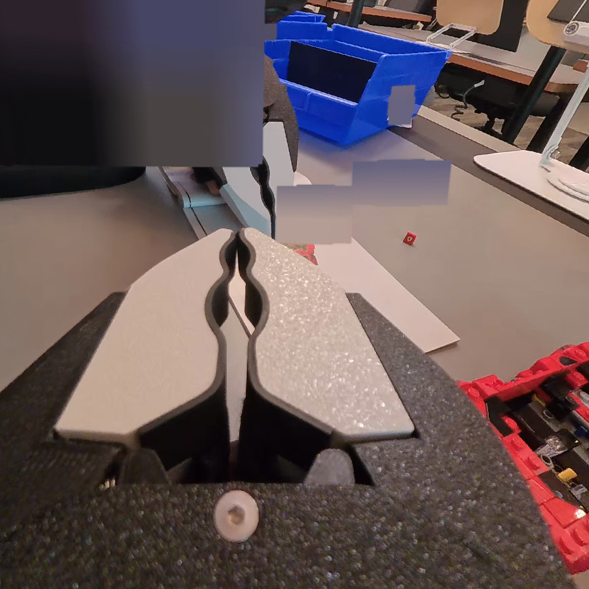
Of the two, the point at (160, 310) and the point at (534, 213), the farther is the point at (534, 213).
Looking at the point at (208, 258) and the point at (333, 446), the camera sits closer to the point at (333, 446).
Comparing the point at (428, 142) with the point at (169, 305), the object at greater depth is the point at (428, 142).
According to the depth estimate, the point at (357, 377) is 7.8 centimeters from the camera.
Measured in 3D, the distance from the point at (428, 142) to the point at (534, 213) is 18.8 centimeters.
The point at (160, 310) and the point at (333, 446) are 4.8 centimeters apart.
